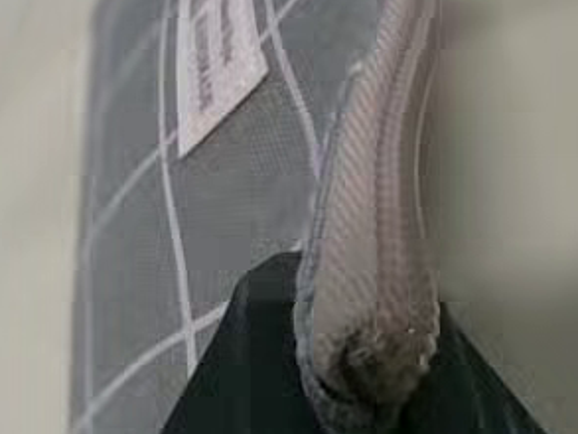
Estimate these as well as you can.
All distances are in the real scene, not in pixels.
Between pixel <352, 344> and pixel <208, 182>, what's the distance? Roughly is fine. Write numbers in words.
Seventy-eight millimetres
For pixel <539, 48> and pixel <178, 52>, whose distance to the camera is larger?
Pixel <178, 52>
Tell me how far into the scene pixel <352, 344> sits, measured from the camera. Roughly is fine. Write numbers in words.
Sixty-five millimetres
Pixel <16, 2> closer than pixel <577, 129>? (Y/N)
N
What's the camera's distance to pixel <208, 182>? Roughly is fine. Write numbers in words.
One hundred thirty-nine millimetres
depth of pixel <188, 62>
Roughly is fine. Write numbers in words.
One hundred sixty-three millimetres
How far apart are pixel <16, 2> and pixel <178, 52> in real space, point to point? Roughly is fine. Write numbers in words.
Two hundred forty-five millimetres
